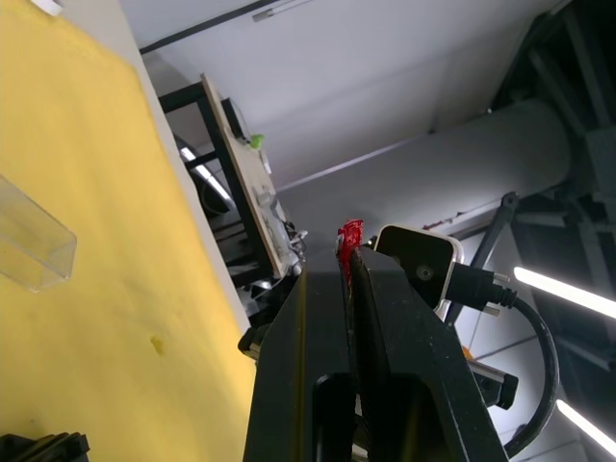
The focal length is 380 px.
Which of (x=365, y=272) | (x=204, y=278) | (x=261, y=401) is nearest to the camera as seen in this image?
(x=261, y=401)

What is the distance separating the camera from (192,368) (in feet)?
1.250

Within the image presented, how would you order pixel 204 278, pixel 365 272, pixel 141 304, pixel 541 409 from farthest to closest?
1. pixel 204 278
2. pixel 141 304
3. pixel 541 409
4. pixel 365 272

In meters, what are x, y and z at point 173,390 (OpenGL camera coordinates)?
(-0.116, -0.139, -0.325)

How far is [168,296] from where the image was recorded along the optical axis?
0.393 metres

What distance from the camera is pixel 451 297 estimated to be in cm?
18.9

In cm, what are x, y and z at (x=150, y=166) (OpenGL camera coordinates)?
(-20.9, 8.5, -50.1)

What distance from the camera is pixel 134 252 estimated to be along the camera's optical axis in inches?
13.92

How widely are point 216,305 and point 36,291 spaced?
1.081 feet

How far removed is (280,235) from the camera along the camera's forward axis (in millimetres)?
1383

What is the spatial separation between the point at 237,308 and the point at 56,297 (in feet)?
1.380

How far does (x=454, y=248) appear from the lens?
0.195 m

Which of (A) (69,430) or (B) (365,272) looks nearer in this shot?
(B) (365,272)

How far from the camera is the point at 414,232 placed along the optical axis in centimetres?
20.6

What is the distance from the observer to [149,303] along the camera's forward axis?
0.345 meters

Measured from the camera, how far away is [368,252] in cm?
9.1

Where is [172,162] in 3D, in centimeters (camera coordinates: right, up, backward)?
(-21.7, 10.9, -60.9)

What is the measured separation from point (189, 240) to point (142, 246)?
158 millimetres

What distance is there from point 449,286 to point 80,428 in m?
0.218

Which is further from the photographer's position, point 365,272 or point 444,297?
point 444,297

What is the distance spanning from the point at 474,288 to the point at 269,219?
122.2 centimetres

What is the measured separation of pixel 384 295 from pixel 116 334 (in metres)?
0.266
